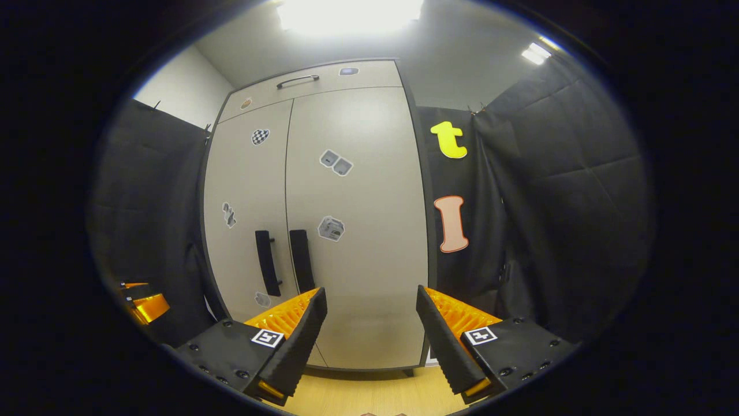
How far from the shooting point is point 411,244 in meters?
0.309

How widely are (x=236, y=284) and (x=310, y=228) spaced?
25.9cm

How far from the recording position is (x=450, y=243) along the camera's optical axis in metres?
0.866

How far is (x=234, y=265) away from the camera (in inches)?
12.50

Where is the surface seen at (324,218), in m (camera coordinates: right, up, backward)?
(-0.083, -0.012, -0.318)

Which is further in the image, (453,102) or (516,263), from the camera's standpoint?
(453,102)

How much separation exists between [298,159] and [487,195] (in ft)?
3.139

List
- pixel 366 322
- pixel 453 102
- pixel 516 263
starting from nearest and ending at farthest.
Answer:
pixel 366 322
pixel 516 263
pixel 453 102

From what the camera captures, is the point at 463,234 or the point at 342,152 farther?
the point at 463,234

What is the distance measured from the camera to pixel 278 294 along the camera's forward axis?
11.26 inches

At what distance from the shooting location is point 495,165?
0.838m

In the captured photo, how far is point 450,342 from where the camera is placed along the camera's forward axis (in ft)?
0.213

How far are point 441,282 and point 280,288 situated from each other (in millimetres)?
805

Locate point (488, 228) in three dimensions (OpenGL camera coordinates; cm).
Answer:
(62.4, -10.0, -85.2)

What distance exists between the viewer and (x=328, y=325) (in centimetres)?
31.0

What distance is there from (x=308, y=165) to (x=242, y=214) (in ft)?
0.606

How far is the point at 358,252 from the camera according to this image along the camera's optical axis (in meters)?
0.314

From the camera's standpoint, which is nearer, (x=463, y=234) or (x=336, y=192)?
(x=336, y=192)

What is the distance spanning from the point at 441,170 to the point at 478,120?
538 mm

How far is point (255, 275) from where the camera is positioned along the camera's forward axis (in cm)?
31.6

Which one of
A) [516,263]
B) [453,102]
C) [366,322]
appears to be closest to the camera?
[366,322]

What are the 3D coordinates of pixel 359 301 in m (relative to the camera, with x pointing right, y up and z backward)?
(-0.022, -0.190, -0.310)

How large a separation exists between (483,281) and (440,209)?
0.520 m
